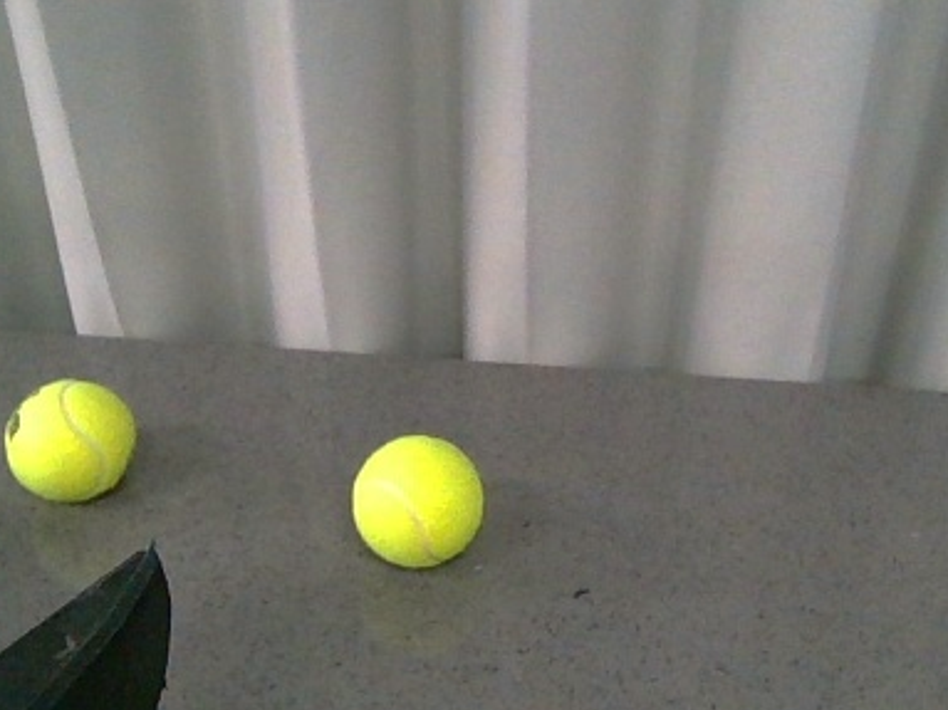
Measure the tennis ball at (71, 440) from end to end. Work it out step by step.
Actual size ≈ 6.8 cm
Opposite edges: (6, 440), (134, 440)
Size in the image = 134 − 6 = 128 px
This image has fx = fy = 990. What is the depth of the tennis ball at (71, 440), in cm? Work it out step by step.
Depth = focal length × actual size ÷ size in the image = 990 × 6.8 ÷ 128 = 52.6 cm
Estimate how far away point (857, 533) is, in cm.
55.8
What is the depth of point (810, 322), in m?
0.69
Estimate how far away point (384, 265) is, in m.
0.72
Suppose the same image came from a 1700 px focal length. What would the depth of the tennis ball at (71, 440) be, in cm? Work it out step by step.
Depth = focal length × actual size ÷ size in the image = 1700 × 6.8 ÷ 128 = 90.3 cm
